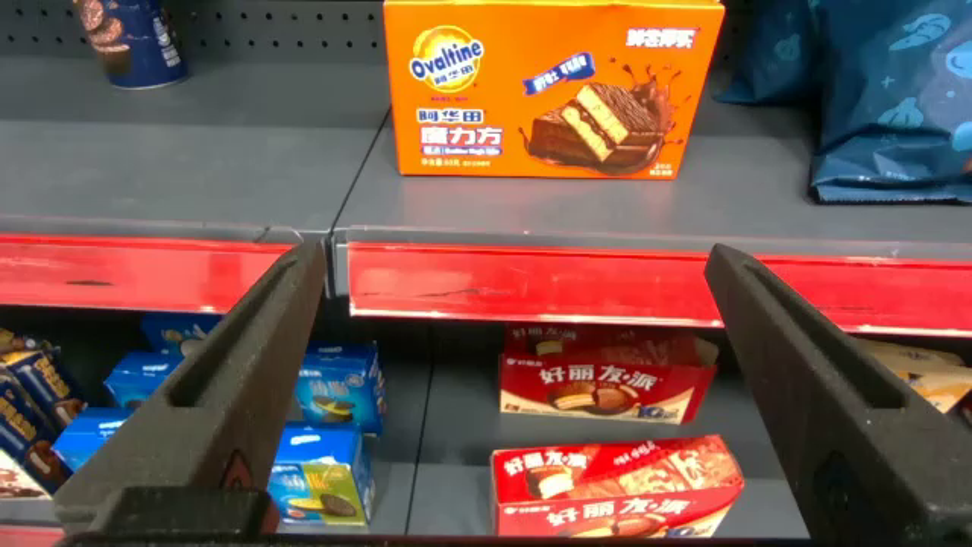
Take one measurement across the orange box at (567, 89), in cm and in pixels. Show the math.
Actual size ~ 18.3 cm
Opposite edges: (391, 89), (702, 89)
Size in the image = 702 - 391 = 311 px
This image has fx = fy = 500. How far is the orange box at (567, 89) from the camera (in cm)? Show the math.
Depth = focal length * actual size / size in the image = 500 * 18.3 / 311 = 29.4 cm
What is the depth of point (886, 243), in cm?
26.6
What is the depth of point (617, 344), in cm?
61.5
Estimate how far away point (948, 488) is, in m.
0.064
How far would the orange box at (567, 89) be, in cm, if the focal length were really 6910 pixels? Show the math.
Depth = focal length * actual size / size in the image = 6910 * 18.3 / 311 = 406.6 cm
